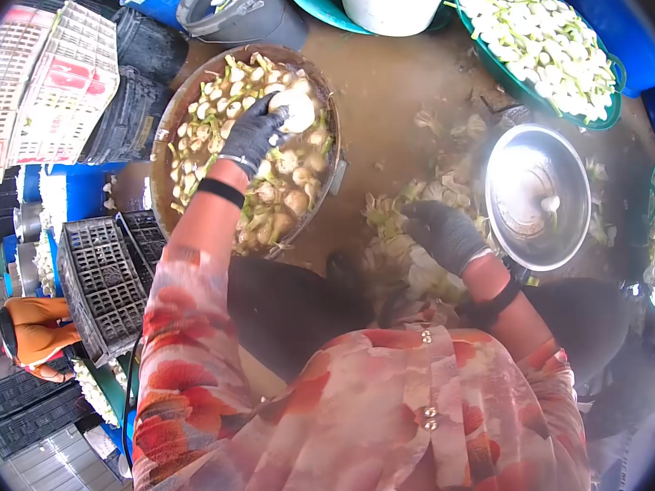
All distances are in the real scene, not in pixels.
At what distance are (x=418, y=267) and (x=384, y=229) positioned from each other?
0.461 feet

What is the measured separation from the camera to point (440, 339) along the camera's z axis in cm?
24.5

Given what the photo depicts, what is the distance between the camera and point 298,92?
14.18 inches

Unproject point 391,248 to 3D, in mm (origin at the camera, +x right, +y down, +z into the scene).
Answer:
(155, 7, 612)

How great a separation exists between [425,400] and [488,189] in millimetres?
493

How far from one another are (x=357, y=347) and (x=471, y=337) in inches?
5.03

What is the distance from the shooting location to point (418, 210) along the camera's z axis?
0.361m

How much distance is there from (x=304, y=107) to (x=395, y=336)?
35.1 cm

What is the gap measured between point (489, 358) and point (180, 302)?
333 mm

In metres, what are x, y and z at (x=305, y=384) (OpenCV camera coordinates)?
(-0.021, 0.135, 0.225)

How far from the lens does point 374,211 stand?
0.661 meters

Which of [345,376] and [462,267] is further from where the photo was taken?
[462,267]

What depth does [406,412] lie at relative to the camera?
166mm

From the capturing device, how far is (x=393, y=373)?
0.690 ft

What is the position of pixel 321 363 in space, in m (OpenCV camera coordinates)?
(-0.006, 0.125, 0.252)

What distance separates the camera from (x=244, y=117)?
33.4 cm

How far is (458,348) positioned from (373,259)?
0.484 meters

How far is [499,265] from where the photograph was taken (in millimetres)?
293

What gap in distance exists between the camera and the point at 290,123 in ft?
1.200
